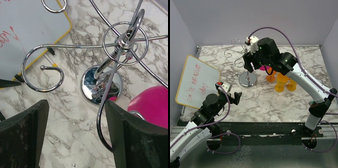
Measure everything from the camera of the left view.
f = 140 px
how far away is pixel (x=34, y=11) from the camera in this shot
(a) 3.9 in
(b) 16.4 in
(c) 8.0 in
b
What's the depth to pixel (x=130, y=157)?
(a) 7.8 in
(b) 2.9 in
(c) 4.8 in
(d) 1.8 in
b
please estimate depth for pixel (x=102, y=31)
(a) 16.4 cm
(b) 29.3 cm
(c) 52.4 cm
c
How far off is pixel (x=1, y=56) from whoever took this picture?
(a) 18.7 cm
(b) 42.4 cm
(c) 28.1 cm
b
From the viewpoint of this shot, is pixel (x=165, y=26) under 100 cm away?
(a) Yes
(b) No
a
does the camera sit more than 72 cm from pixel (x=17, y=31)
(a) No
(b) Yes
a
